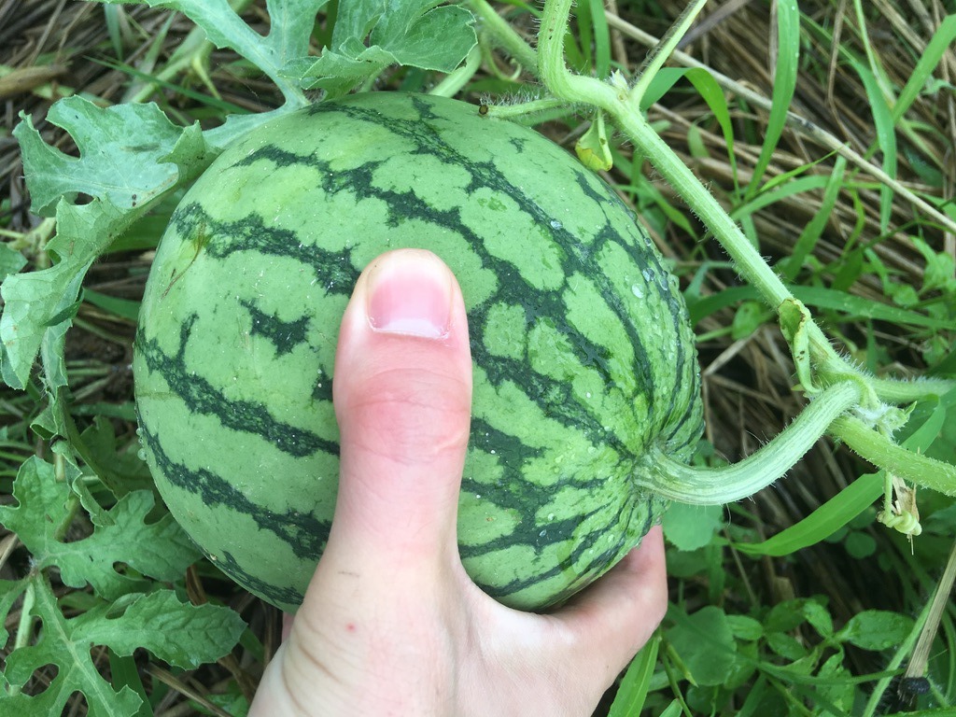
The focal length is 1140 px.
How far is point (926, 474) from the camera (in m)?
0.249
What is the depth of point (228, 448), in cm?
23.4
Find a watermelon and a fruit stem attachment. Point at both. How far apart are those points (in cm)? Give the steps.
Watermelon: at (527, 342), depth ≈ 23.0 cm
Fruit stem attachment: at (753, 464), depth ≈ 24.5 cm
Difference in the image plane ≈ 5.6 cm
Depth difference = 24.5 - 23.0 = 1.5 cm
Straight-line distance = √(difference in the image plane² + depth difference²) = √(5.6² + 1.5²) = 5.8 cm
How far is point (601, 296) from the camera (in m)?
0.239
